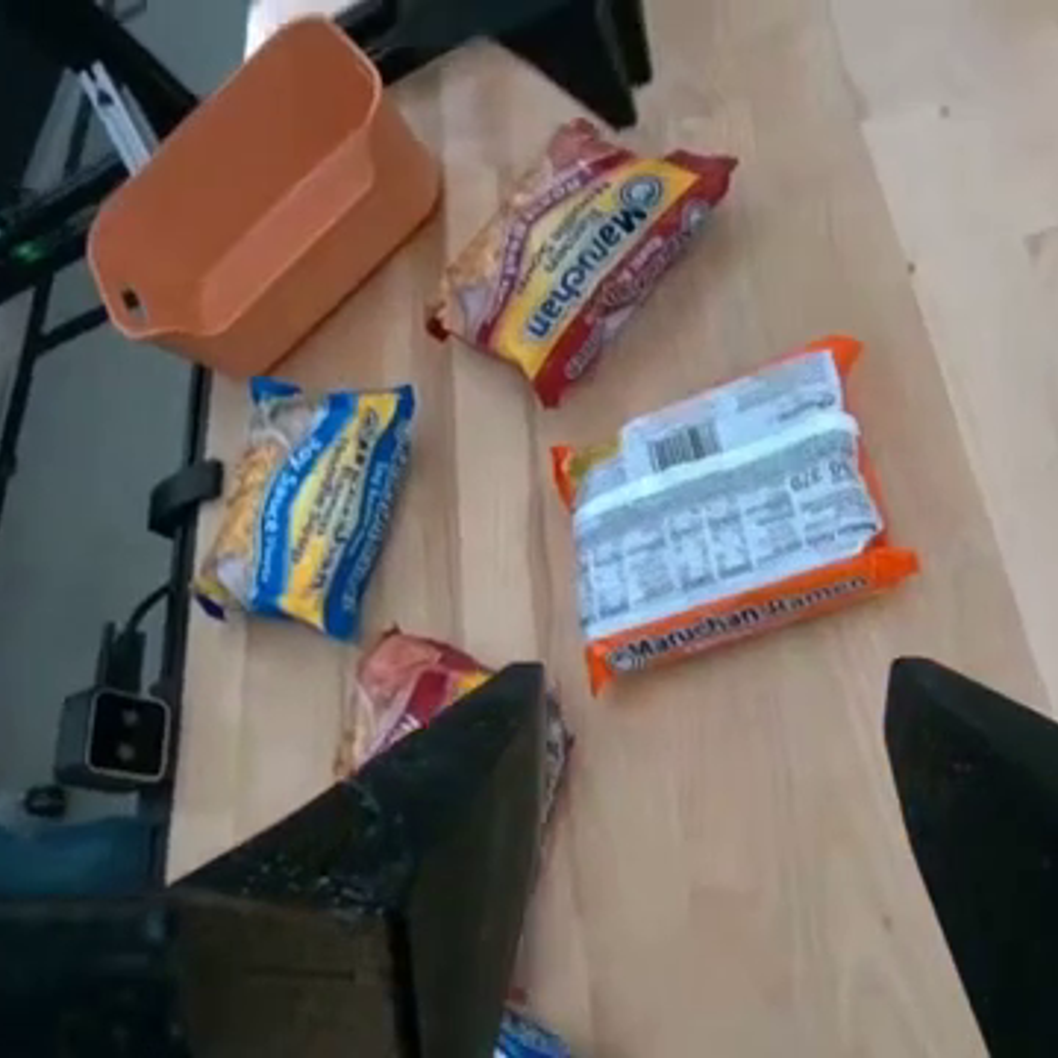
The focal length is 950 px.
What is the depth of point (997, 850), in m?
0.08
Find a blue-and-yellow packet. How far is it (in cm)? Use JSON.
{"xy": [286, 568], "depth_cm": 46.9}
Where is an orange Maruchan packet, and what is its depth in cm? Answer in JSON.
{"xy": [724, 498], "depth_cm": 37.4}
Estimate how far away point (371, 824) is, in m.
0.07
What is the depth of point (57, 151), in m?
2.72
